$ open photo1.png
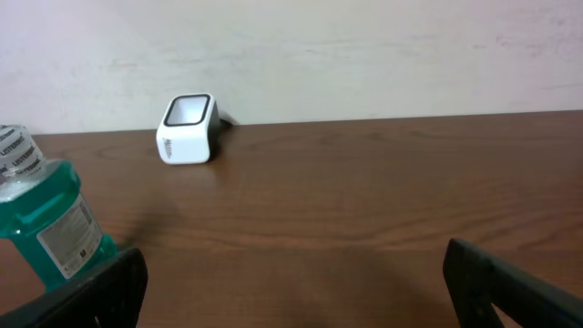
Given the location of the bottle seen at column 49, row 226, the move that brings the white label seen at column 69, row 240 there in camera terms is 0.004 m to the left, 0.016 m up and 0.017 m back.
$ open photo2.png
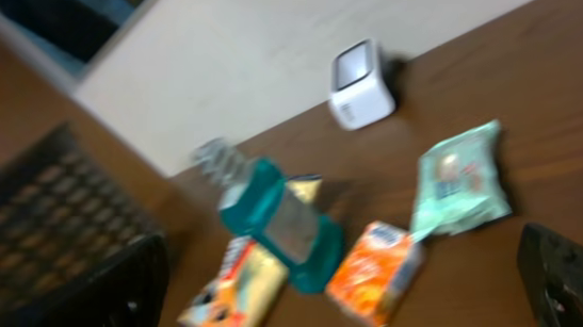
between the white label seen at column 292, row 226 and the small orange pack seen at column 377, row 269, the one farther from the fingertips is the white label.
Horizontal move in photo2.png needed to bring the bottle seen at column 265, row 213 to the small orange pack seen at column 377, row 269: right.
